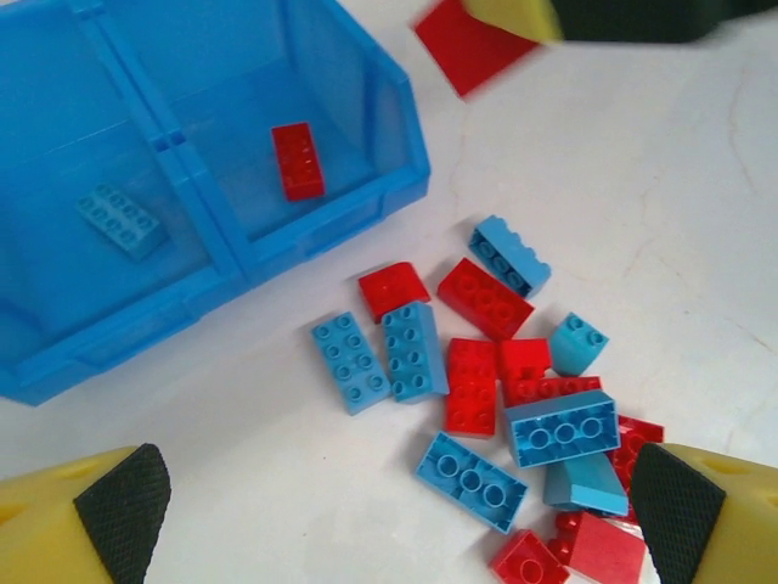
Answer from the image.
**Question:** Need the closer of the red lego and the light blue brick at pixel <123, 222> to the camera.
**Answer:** the red lego

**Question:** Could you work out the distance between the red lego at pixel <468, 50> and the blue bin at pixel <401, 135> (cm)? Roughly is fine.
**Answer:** 20 centimeters

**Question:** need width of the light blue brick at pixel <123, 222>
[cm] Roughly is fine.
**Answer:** 3 centimeters

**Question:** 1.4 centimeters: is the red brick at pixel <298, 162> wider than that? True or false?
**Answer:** true

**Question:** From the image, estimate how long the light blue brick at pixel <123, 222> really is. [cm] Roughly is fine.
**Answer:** 7 centimeters

